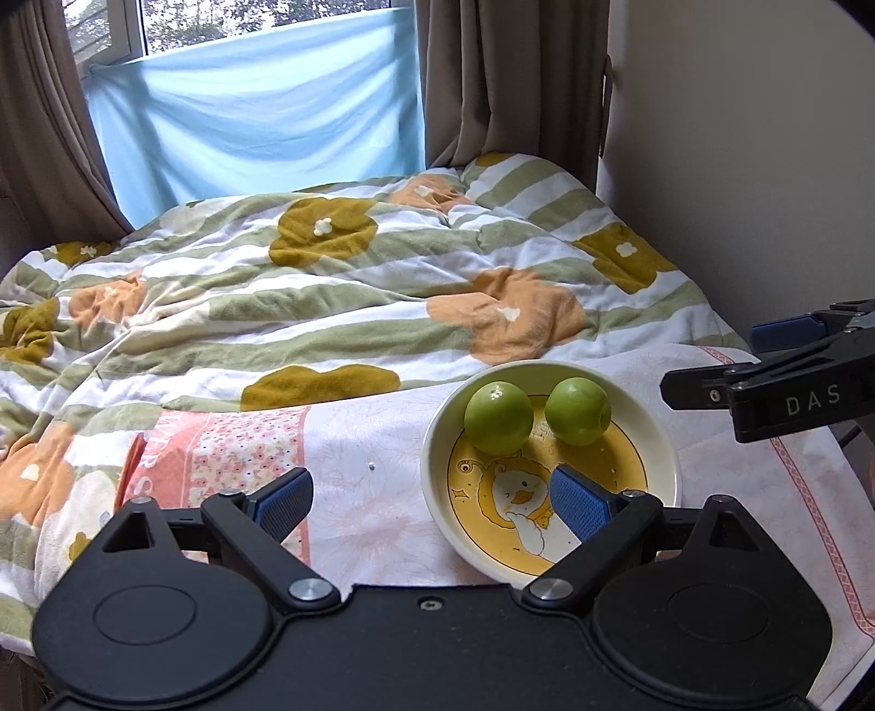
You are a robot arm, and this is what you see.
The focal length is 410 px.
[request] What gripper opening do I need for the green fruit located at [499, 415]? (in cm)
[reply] 5.2
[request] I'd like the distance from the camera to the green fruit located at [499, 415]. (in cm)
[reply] 29.2
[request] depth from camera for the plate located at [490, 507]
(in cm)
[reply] 28.9
